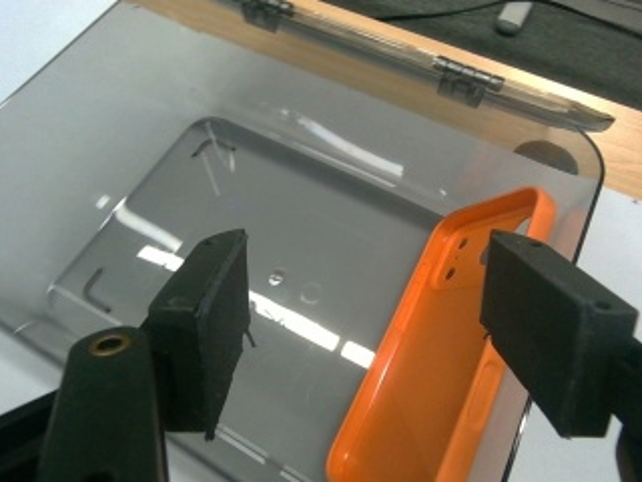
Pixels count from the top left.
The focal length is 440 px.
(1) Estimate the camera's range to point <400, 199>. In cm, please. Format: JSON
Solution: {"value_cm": 27.2}
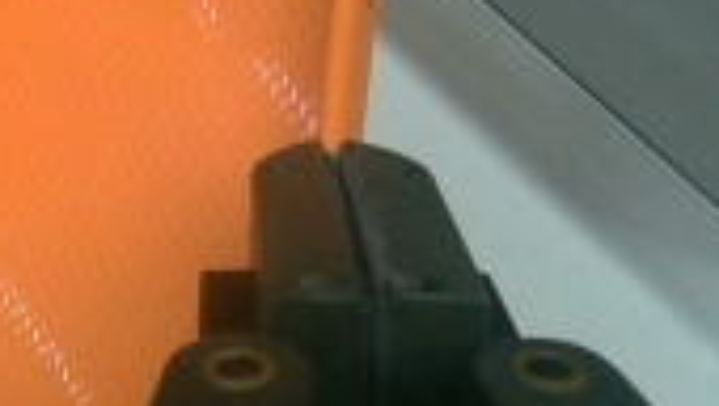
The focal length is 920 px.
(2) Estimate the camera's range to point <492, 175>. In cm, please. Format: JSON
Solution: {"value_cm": 22.7}
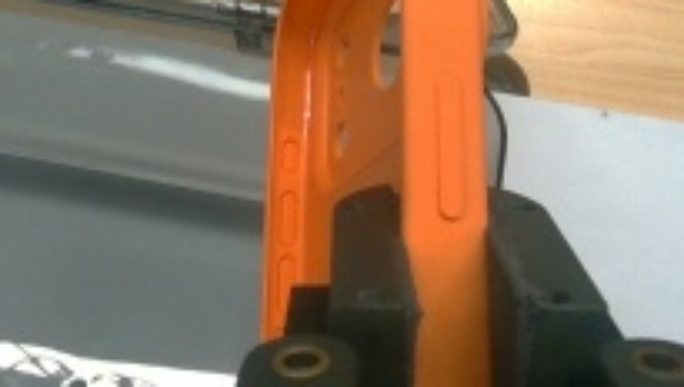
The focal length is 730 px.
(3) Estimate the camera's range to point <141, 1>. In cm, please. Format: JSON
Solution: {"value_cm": 20.3}
